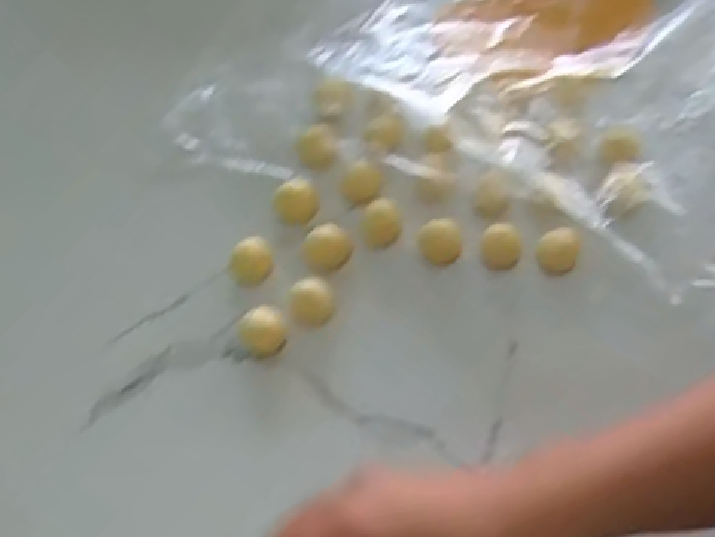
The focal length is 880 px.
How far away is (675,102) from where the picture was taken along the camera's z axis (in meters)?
0.534

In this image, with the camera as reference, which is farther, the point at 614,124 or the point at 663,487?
the point at 614,124

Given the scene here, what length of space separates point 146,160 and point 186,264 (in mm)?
82

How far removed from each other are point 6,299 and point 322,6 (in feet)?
0.943

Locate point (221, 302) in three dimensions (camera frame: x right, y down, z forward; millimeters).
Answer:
(-80, 20, 529)

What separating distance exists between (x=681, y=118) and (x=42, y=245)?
0.398 meters

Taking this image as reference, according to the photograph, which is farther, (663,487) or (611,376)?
(611,376)

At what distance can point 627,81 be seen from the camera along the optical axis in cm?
53.6

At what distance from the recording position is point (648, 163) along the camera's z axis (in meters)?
0.516

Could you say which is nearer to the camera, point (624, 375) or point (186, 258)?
point (624, 375)

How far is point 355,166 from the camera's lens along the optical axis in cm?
54.3

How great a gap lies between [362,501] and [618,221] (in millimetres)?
228

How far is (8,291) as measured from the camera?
1.798 ft

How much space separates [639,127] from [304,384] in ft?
0.819

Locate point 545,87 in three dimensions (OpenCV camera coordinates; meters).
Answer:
(0.117, -0.112, 0.547)

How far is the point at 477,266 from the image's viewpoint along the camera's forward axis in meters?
0.514

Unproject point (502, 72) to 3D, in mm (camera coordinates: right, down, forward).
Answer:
(93, -124, 564)

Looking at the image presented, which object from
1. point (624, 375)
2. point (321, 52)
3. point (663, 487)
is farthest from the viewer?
point (321, 52)

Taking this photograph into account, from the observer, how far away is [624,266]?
48.5cm

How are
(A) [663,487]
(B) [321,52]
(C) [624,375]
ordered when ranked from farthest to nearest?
(B) [321,52]
(C) [624,375]
(A) [663,487]

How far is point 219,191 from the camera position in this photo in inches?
22.08

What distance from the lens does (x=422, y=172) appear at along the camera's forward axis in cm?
52.2

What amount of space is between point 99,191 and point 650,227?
340 mm
